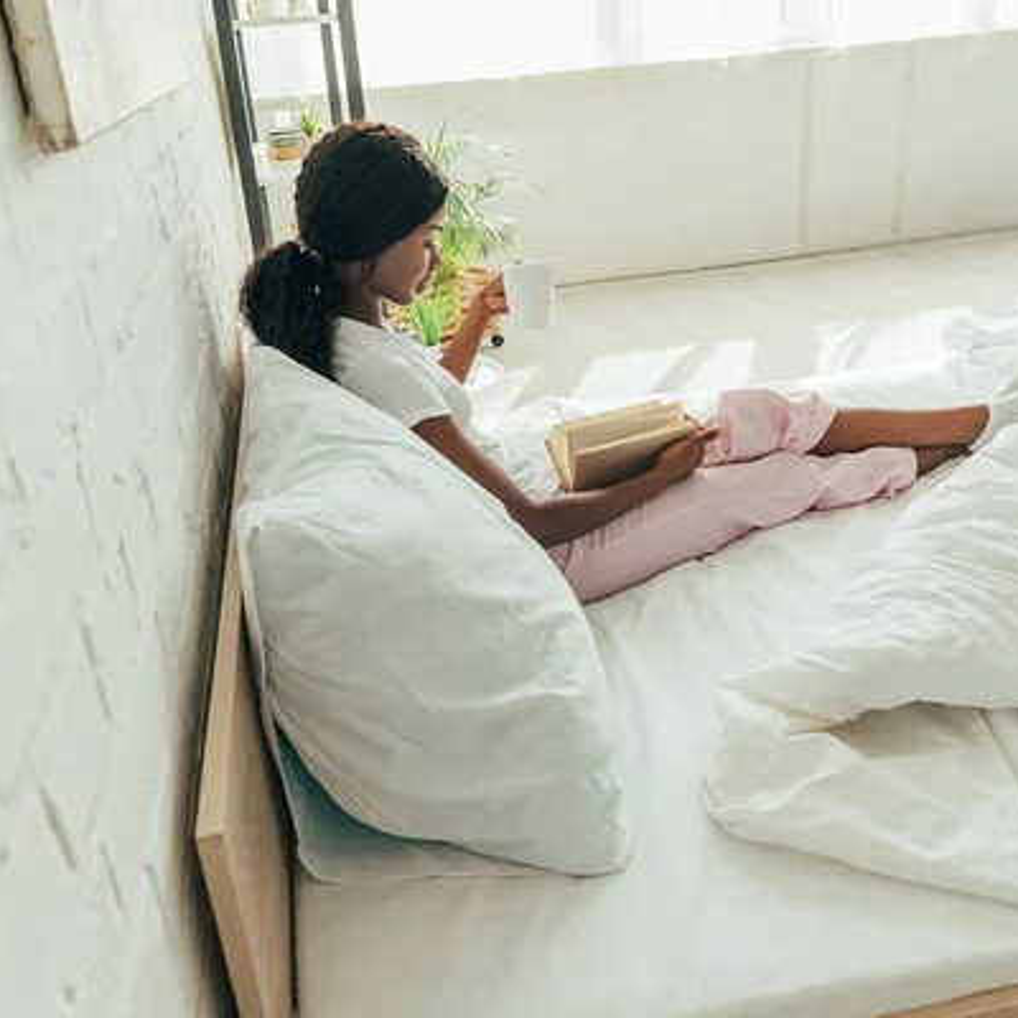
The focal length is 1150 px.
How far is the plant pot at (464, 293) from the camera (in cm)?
315.8
